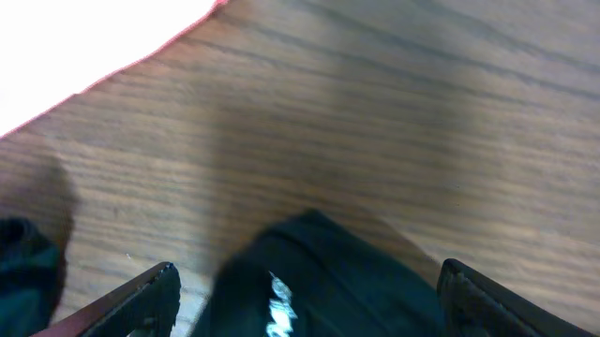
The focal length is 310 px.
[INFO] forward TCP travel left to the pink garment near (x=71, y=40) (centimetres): 7.2
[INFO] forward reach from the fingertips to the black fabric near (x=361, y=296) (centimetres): 2.3
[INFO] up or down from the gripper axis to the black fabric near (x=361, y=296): down
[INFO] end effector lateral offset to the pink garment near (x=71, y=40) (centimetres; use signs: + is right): -10.0
